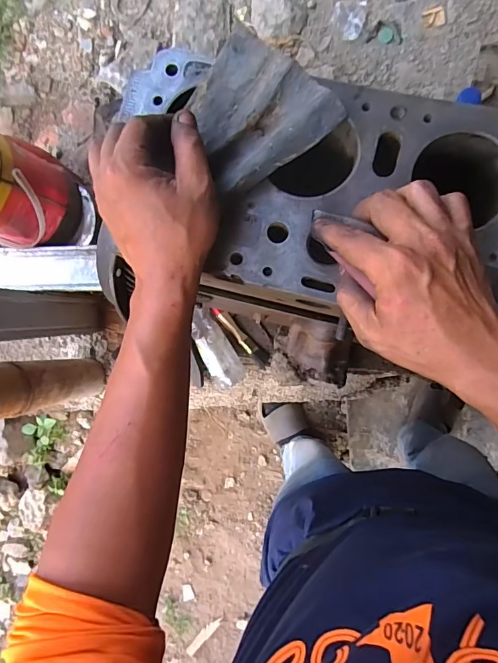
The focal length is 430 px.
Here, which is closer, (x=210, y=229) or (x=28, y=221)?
(x=210, y=229)

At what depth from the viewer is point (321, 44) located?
0.877 meters

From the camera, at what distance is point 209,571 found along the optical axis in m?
1.431

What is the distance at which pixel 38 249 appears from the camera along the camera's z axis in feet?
2.464

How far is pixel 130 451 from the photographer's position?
0.287 metres

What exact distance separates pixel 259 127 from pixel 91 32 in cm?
86.8

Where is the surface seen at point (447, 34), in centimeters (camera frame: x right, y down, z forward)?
(37.4, -56.0, 81.0)

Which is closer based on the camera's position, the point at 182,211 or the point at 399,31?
the point at 182,211

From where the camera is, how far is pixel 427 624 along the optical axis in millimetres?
233

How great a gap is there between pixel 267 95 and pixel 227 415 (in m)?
1.106

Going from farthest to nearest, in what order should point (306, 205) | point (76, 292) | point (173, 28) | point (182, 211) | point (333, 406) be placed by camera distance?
point (333, 406)
point (173, 28)
point (76, 292)
point (306, 205)
point (182, 211)

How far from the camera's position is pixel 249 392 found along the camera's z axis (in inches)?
38.08

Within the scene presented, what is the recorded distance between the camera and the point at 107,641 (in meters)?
0.242

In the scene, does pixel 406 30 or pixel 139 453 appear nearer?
pixel 139 453

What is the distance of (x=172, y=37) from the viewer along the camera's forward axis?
91.3cm

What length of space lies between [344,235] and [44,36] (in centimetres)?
104.5

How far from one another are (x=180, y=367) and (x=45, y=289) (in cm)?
53.9

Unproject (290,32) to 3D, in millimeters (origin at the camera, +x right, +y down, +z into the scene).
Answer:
(84, -608, 873)

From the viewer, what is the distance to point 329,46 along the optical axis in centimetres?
87.5

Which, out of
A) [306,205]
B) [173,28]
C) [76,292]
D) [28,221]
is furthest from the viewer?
[173,28]

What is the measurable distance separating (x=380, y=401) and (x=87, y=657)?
115.1cm

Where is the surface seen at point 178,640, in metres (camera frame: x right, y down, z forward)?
(-0.235, 1.038, 1.445)

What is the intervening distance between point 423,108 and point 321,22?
697mm
